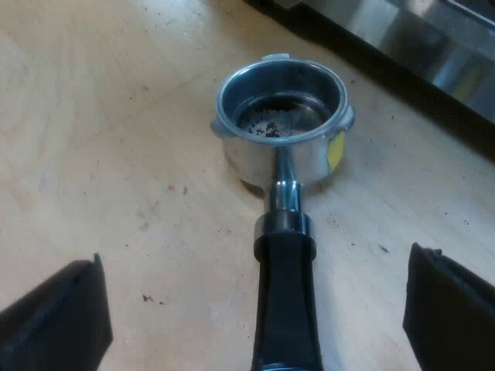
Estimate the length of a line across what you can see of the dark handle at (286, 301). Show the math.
Actual size ≈ 2.0 cm
Endpoints: (258, 301), (314, 301)
Size in pixels = 314 − 258 = 56 px
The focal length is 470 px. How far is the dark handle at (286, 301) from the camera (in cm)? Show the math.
Distance from the camera = focal length × actual size / size in pixels = 470 × 2.0 / 56 = 16.8 cm
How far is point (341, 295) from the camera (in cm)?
19.9
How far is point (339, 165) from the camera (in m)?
0.239
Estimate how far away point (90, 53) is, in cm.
29.2
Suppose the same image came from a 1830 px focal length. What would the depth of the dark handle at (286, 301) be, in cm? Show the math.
Distance from the camera = focal length × actual size / size in pixels = 1830 × 2.0 / 56 = 65.4 cm
